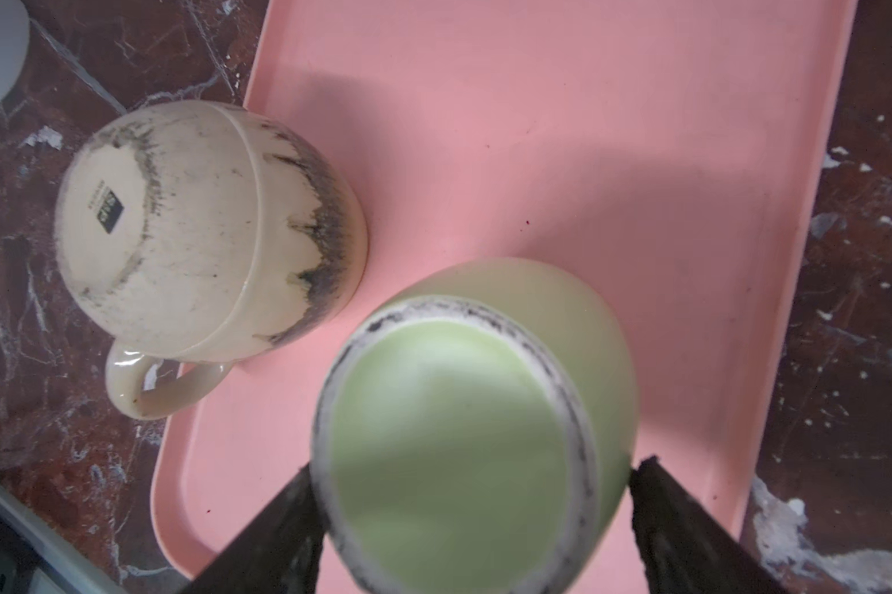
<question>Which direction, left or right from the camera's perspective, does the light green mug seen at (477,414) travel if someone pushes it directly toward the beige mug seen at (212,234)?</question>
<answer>left</answer>
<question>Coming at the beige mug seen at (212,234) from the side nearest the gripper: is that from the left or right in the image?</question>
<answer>right</answer>
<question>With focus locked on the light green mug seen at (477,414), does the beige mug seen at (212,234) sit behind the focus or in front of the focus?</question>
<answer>behind the focus</answer>
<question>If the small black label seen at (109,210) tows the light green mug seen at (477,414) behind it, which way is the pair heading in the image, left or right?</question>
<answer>left</answer>
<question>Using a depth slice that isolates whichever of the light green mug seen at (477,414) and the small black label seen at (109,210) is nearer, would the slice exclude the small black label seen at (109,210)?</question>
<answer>yes</answer>
